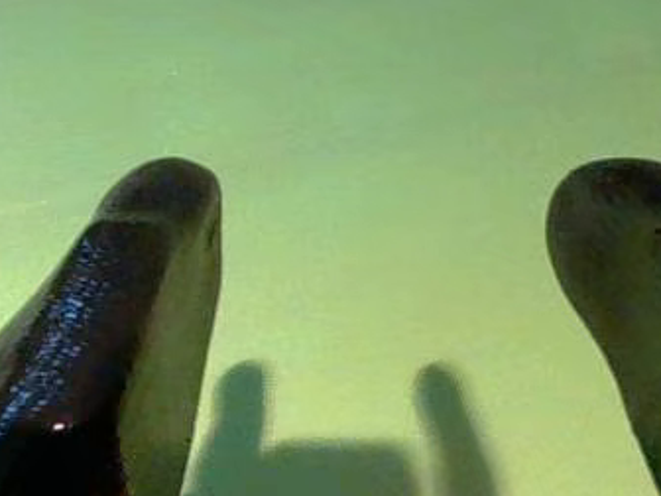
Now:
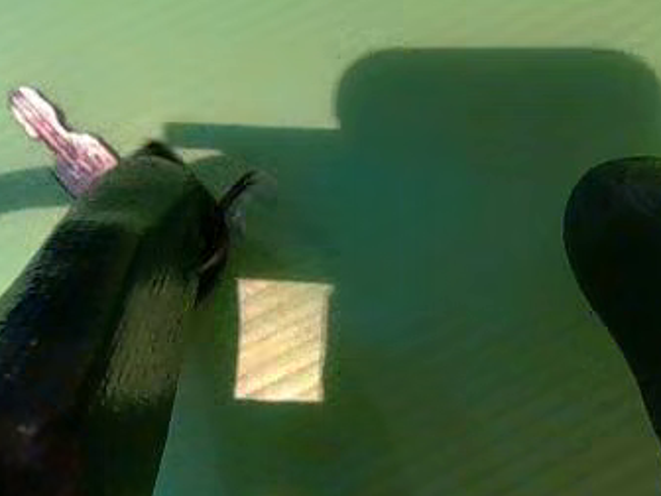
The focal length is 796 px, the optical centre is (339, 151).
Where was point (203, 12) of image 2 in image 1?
hidden
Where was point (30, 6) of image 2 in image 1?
out of view
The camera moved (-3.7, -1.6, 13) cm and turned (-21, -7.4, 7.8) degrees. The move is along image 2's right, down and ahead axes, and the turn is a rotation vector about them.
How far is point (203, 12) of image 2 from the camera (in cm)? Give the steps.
Match in image 1: hidden, so can't triangulate
Depth ~ 12.1 cm
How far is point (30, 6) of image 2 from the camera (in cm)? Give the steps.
Match in image 1: out of view, so can't triangulate
Depth ~ 12.3 cm
